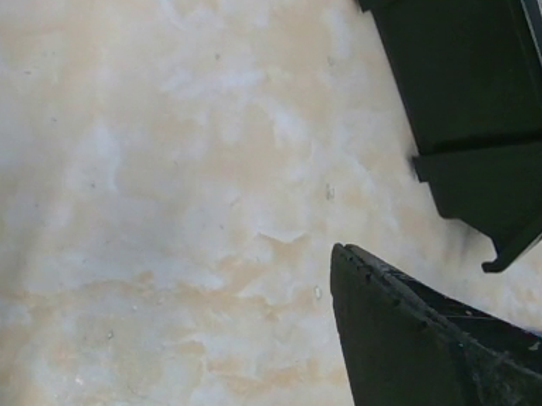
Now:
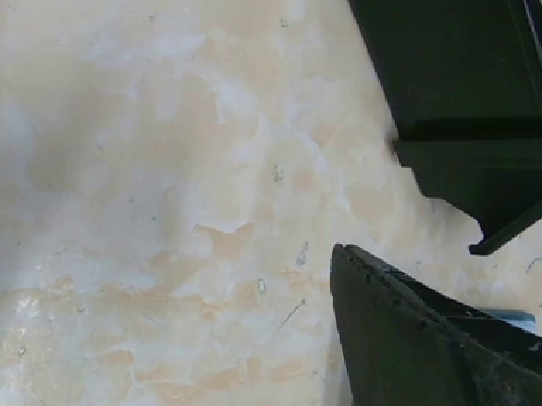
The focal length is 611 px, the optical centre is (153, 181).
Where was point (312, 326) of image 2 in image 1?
hidden
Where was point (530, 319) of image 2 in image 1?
out of view
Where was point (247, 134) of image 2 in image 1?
[302, 156]
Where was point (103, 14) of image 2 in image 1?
[178, 53]
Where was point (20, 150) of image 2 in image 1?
[111, 162]
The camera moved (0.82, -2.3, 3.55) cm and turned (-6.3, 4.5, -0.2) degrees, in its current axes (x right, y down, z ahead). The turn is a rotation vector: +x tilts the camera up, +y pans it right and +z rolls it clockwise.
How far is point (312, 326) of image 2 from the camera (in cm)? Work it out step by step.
Match in image 1: hidden, so can't triangulate
Depth ≈ 26.6 cm
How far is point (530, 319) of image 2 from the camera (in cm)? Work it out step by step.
Match in image 1: out of view, so can't triangulate
Depth ≈ 34.6 cm
